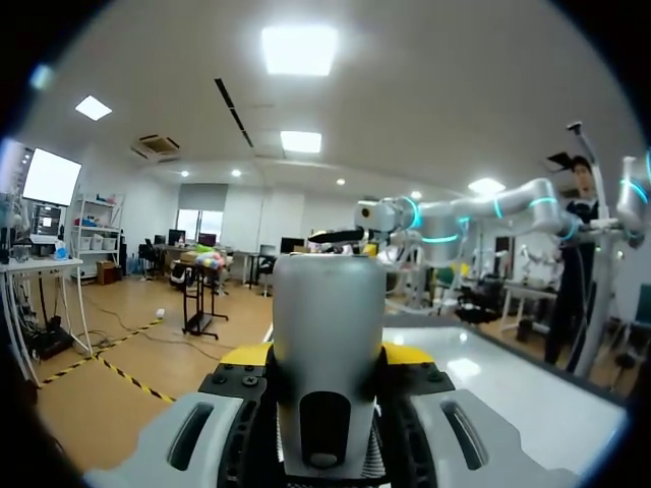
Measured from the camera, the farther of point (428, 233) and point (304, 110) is point (304, 110).
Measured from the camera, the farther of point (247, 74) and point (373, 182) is point (373, 182).
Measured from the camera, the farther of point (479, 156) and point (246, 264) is point (246, 264).
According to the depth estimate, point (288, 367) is 0.08 m from the camera.
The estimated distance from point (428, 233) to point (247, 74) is 2.25 m.
